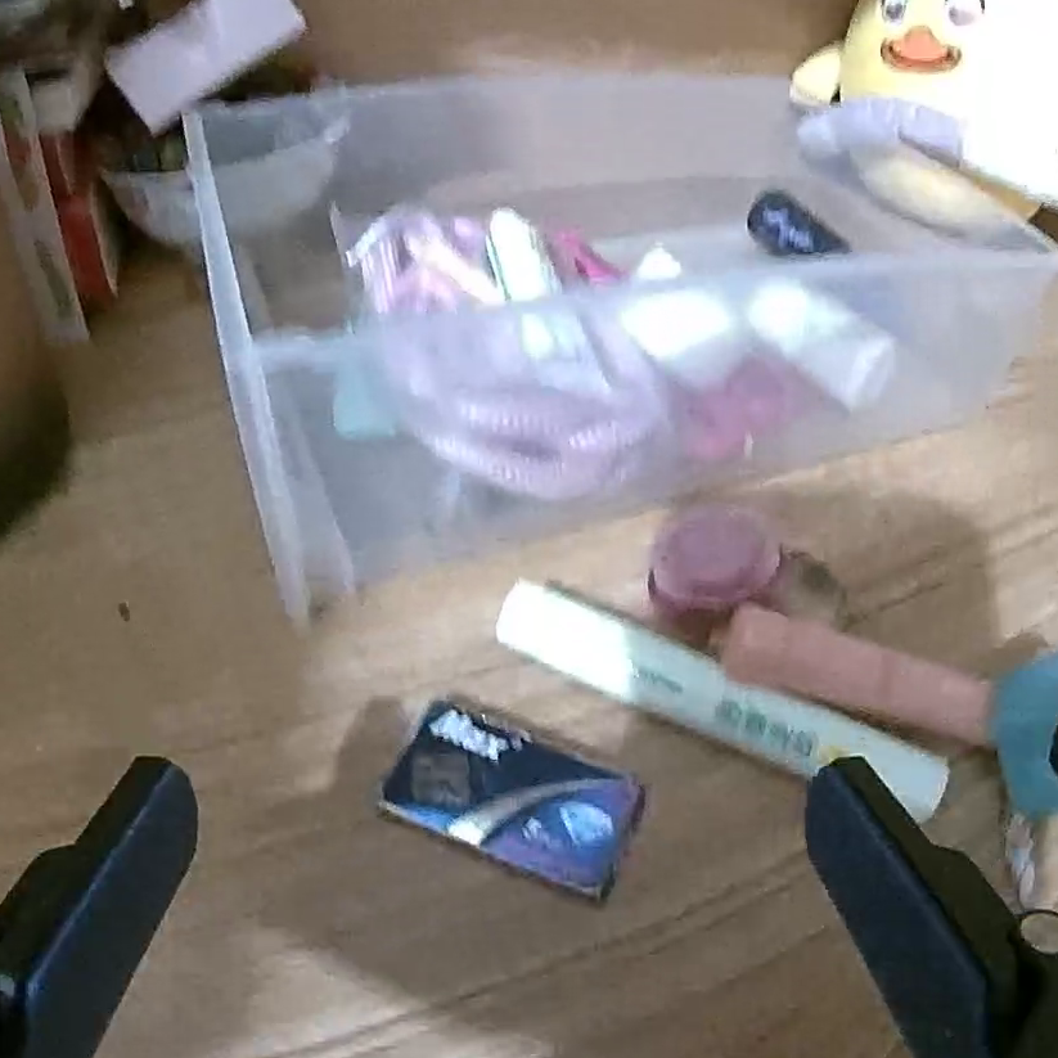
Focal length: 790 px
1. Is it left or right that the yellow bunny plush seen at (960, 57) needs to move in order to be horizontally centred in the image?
left
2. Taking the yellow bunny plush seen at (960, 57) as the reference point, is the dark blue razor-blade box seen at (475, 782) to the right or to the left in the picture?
left
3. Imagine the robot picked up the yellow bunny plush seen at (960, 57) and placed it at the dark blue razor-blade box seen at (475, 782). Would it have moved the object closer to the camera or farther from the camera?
closer
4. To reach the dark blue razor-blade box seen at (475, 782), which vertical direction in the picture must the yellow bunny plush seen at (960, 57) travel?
down
